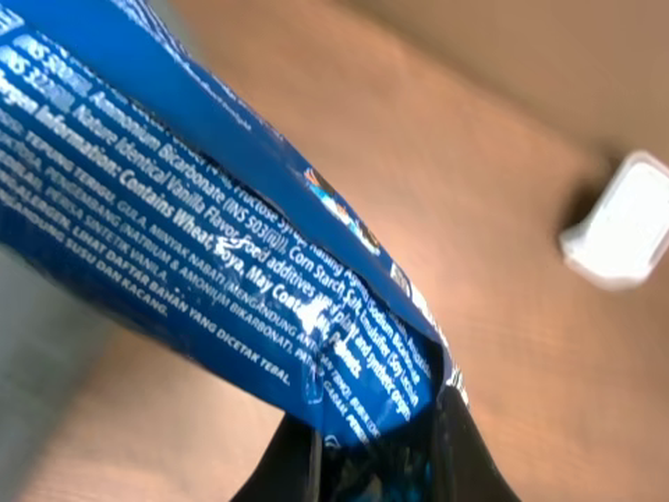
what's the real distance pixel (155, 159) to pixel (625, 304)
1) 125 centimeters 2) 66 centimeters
2
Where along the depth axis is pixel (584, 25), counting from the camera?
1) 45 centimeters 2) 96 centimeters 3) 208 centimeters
1
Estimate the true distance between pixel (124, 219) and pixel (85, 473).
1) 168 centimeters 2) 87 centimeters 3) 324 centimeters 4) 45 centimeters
4
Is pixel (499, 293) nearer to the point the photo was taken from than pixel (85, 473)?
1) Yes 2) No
2
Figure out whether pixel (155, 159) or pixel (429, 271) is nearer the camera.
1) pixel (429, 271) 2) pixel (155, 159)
2
